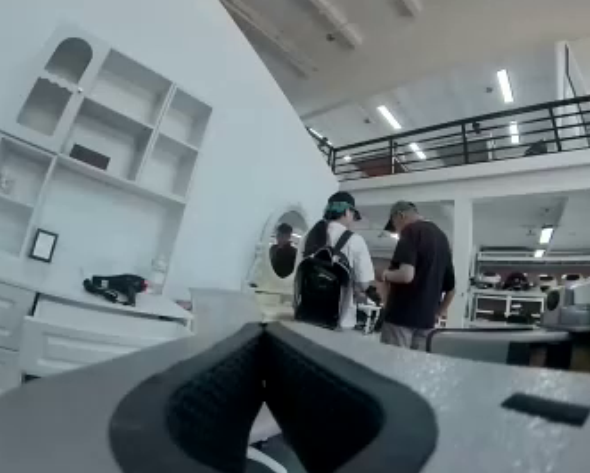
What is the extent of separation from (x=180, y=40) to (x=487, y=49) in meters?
5.280

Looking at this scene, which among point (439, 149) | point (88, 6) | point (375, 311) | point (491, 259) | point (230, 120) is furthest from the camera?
point (439, 149)

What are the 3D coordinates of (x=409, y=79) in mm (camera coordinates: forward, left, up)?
(4637, -2348, 2999)

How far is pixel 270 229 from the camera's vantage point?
214.5cm

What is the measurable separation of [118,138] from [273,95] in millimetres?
1414

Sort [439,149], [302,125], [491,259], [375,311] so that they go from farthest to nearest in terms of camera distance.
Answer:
1. [439,149]
2. [491,259]
3. [302,125]
4. [375,311]

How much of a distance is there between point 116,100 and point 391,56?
18.381 ft

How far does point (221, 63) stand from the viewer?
173.7 centimetres

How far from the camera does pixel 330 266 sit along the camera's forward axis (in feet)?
5.002

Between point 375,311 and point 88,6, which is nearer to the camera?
point 88,6

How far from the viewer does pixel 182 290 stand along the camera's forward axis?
5.412 feet

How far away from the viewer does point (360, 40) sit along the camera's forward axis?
16.725ft

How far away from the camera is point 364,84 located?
16.841 ft

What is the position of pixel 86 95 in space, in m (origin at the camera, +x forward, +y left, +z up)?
(0.926, 0.977, 0.643)

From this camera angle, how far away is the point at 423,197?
4086mm

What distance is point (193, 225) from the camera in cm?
168.1

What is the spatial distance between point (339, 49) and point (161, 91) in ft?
18.130

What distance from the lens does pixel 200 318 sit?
1.236m

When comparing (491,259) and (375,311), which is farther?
(491,259)

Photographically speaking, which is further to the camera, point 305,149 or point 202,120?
point 305,149

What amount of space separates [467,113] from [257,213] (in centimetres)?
578.7

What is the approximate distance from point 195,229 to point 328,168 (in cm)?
165.4

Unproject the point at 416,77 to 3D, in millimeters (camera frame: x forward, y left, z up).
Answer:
(4564, -2472, 3001)
